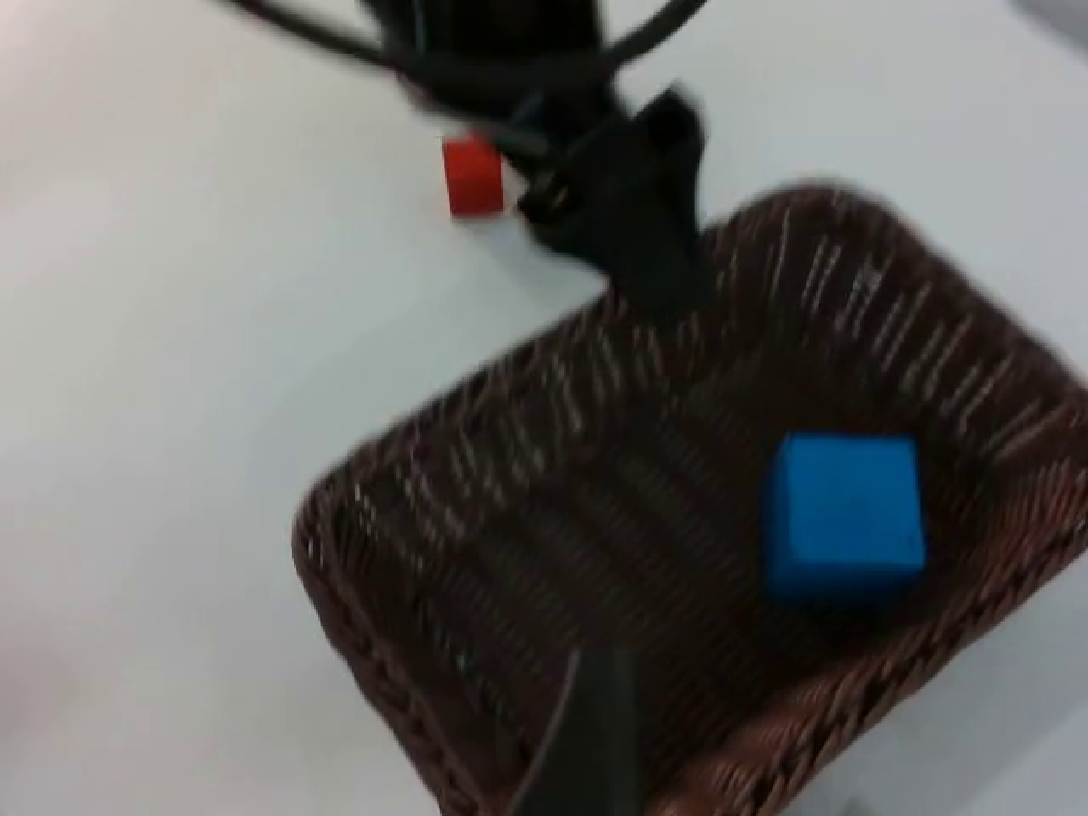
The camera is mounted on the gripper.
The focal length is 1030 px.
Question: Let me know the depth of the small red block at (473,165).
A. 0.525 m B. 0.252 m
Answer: A.

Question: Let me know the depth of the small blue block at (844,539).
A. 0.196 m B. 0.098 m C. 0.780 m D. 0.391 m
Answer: D.

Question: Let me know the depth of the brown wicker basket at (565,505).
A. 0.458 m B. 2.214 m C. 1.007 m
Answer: A.

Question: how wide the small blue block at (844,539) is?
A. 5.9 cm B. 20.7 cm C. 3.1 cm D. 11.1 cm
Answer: A.

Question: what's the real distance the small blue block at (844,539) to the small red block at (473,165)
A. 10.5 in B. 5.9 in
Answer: A.

